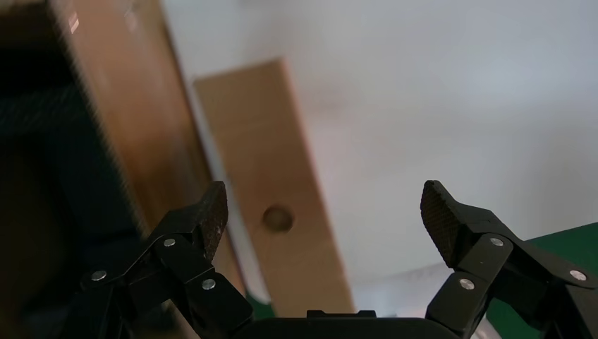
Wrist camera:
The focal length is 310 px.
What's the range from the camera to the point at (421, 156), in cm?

Approximately 43.7 cm.

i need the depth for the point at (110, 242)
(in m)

Estimated at 0.482 m.

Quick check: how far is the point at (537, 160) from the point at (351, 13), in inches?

Estimated: 14.4 in.

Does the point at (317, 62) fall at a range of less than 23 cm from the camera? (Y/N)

N.

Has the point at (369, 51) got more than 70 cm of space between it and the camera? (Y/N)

N.

